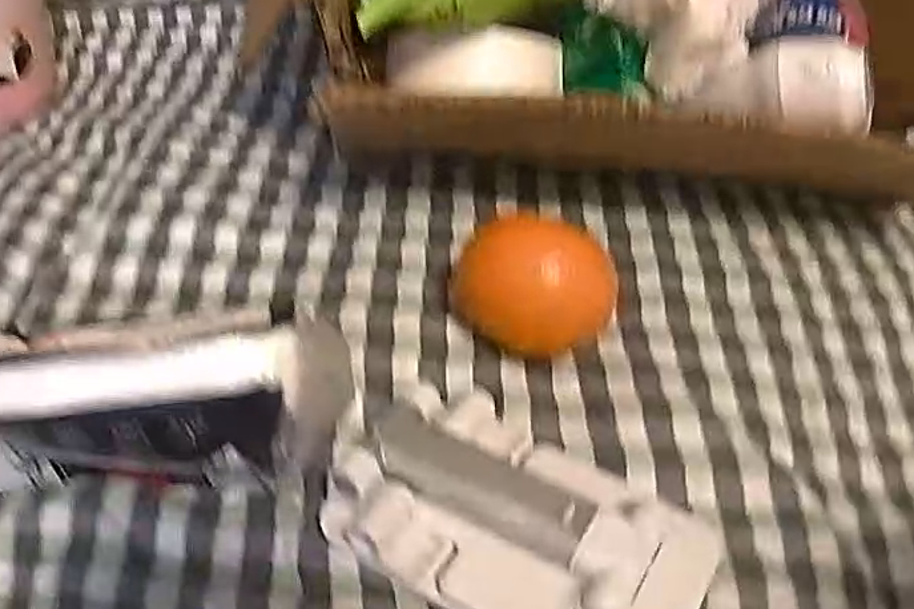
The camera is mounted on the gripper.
Input: Give your best guess for how wide the orange is.
1. 5.5 cm 2. 1.9 cm 3. 9.2 cm 4. 3.2 cm
Output: 1. 5.5 cm
